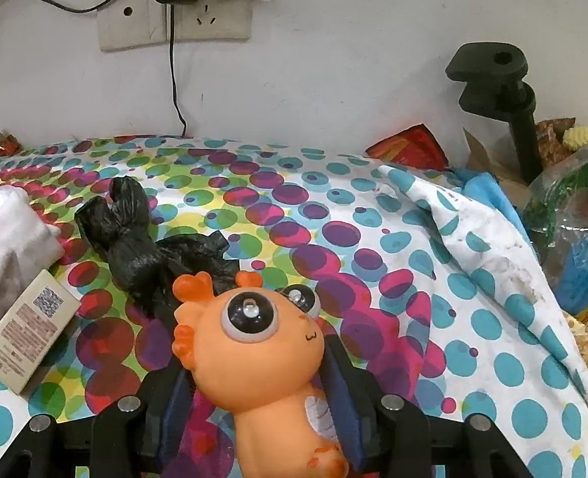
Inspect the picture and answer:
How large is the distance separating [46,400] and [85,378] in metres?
0.03

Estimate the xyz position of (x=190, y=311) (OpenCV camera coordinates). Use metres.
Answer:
(-0.032, 0.023, 0.092)

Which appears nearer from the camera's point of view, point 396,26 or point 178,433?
point 178,433

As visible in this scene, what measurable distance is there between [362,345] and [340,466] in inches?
3.37

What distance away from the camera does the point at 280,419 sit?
0.09 metres

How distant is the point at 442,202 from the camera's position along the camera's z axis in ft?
0.68

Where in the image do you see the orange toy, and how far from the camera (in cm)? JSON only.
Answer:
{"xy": [259, 376], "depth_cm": 8.4}

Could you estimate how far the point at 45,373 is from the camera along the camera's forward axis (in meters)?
0.11

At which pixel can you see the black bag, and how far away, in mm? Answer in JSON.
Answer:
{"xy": [142, 245], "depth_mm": 147}

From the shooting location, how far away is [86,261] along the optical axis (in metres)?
0.18

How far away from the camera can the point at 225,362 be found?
84 mm

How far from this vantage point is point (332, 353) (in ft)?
0.33

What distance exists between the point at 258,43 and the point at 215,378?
29.4cm

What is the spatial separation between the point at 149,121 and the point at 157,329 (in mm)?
270

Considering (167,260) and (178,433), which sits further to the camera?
(167,260)

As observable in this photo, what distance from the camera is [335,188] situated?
0.27 metres

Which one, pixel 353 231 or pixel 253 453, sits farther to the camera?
pixel 353 231

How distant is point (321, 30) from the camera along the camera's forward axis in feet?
0.82

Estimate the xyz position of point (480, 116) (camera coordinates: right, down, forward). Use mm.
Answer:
(212, -139, 287)
